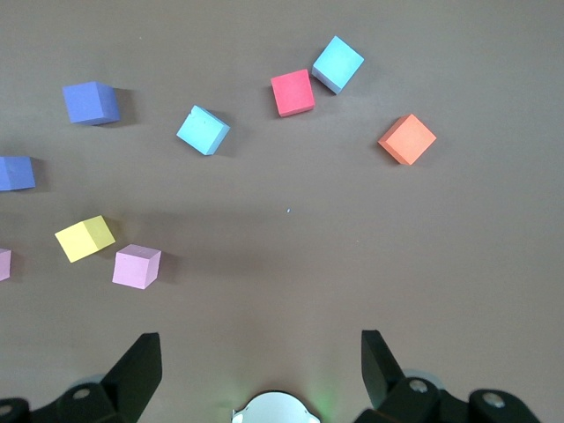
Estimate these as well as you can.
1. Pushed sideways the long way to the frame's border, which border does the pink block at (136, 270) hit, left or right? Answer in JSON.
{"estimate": "right"}
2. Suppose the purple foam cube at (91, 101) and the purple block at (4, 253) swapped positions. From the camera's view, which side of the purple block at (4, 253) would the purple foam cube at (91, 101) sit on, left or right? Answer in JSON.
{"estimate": "left"}
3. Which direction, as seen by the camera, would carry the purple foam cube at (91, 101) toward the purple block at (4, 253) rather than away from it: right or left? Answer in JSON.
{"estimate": "left"}
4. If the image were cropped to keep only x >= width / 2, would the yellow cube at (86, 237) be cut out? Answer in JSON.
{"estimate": "yes"}
